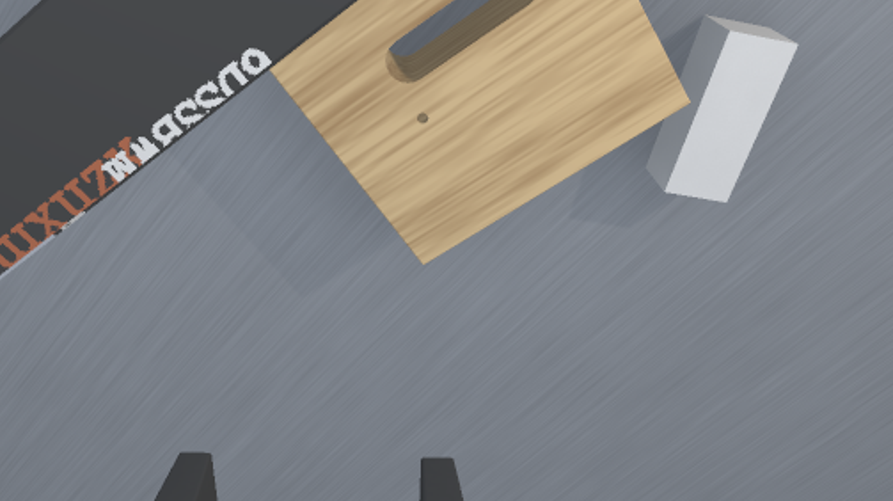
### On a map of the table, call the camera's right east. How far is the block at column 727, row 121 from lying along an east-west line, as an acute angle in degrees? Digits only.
77

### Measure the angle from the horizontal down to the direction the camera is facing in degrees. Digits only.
60

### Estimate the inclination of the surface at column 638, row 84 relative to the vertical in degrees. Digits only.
90

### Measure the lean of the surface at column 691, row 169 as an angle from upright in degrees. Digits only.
90

